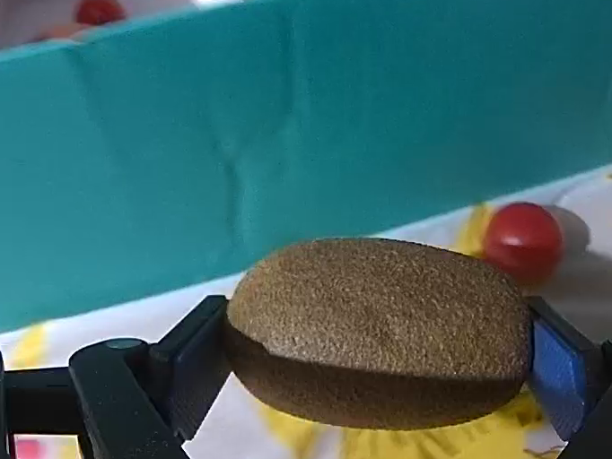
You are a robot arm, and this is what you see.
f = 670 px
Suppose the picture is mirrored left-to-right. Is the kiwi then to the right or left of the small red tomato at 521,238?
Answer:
Right.
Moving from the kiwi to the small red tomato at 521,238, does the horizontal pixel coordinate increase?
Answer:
Yes.
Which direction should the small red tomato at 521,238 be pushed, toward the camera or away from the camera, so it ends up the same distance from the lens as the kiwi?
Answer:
Toward the camera.
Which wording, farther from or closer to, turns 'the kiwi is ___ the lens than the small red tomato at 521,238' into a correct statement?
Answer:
Closer to.
